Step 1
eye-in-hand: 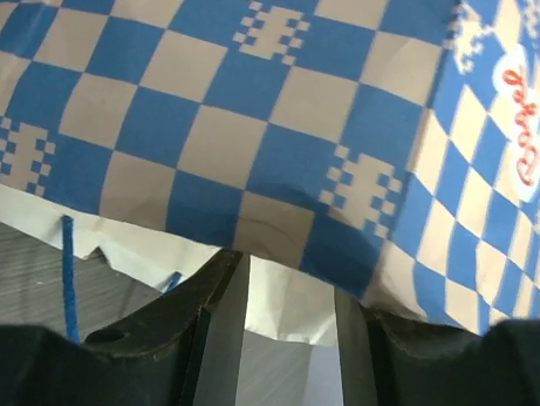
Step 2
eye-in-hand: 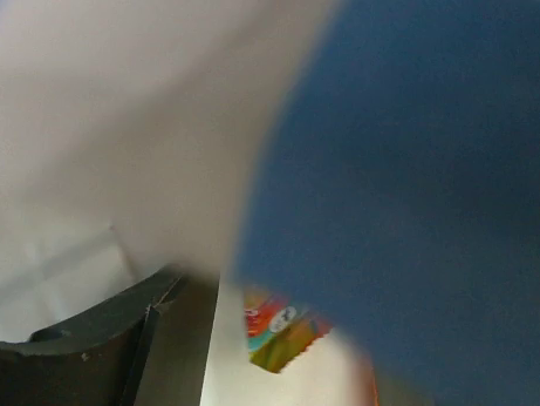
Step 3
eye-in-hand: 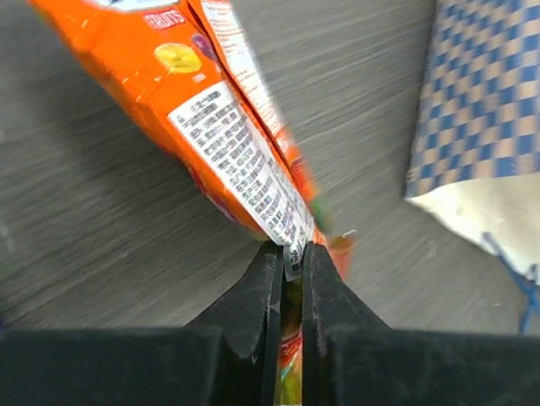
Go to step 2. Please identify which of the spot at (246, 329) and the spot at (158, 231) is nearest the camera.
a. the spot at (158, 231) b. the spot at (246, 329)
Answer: a. the spot at (158, 231)
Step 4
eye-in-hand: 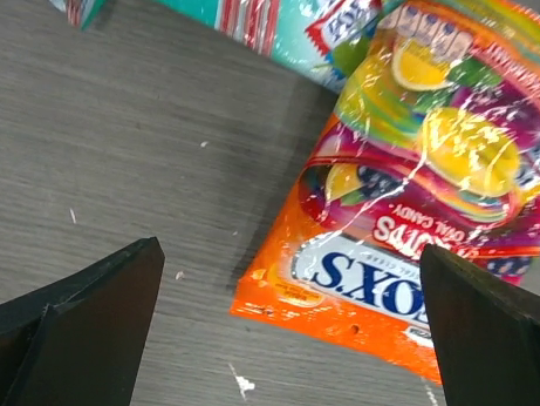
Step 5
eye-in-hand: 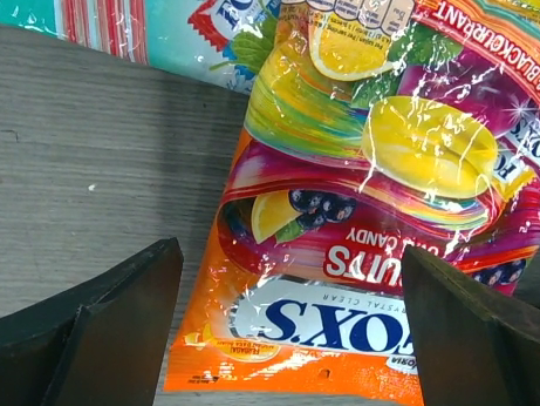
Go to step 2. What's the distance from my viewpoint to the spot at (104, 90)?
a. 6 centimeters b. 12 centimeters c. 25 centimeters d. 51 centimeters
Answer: b. 12 centimeters
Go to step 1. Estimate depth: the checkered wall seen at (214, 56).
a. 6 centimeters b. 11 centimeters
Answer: b. 11 centimeters
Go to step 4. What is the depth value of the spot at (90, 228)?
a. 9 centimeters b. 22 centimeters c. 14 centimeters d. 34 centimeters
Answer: b. 22 centimeters
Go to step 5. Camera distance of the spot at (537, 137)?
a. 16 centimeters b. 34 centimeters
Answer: a. 16 centimeters
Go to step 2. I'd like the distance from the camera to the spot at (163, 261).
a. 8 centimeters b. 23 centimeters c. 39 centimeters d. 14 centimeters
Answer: d. 14 centimeters
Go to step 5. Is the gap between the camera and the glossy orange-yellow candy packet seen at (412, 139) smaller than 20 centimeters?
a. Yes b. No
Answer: a. Yes
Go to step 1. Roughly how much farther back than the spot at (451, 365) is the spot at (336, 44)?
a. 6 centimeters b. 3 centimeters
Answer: a. 6 centimeters
